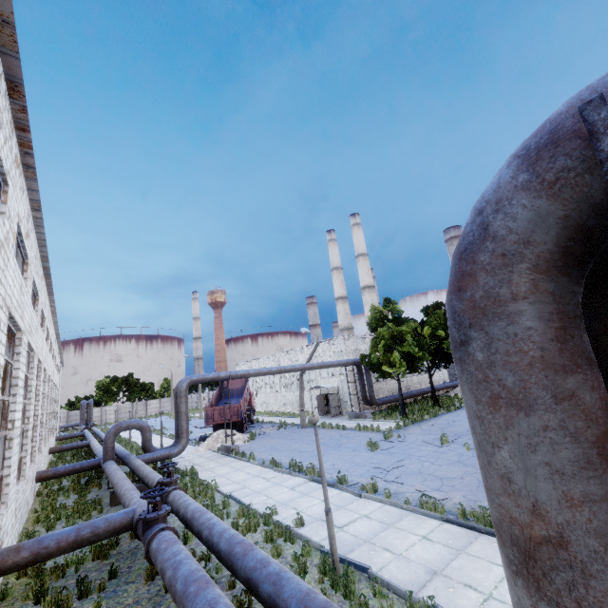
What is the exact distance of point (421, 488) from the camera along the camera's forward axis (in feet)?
34.7

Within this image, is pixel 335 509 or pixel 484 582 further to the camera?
pixel 335 509

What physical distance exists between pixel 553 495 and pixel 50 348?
103 ft

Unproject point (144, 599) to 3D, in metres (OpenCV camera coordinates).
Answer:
(-3.54, 6.58, 6.76)

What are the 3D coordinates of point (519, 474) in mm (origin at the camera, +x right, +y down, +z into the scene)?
(911, 722, 1287)

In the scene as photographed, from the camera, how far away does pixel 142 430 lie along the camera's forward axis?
18.0 metres

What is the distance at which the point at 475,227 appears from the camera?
1.49 meters

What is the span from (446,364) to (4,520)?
2848 centimetres

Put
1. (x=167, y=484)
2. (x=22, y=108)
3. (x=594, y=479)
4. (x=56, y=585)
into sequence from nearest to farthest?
1. (x=594, y=479)
2. (x=22, y=108)
3. (x=56, y=585)
4. (x=167, y=484)

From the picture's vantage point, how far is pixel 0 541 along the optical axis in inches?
314

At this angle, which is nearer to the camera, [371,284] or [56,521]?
[56,521]

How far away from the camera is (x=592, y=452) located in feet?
3.89

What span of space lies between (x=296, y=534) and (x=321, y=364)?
1755cm

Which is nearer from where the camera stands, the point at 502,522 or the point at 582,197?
the point at 582,197

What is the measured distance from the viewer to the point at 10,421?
30.2 ft

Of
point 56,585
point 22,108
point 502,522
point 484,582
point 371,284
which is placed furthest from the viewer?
point 371,284

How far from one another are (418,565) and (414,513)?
2.61 m

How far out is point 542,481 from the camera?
1227mm

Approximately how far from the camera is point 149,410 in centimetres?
7044

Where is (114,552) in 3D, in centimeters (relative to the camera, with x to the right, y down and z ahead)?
(-566, 742, 908)

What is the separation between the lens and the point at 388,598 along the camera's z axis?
580cm

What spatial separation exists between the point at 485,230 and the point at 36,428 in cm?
2194

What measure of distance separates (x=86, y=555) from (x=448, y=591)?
959 cm
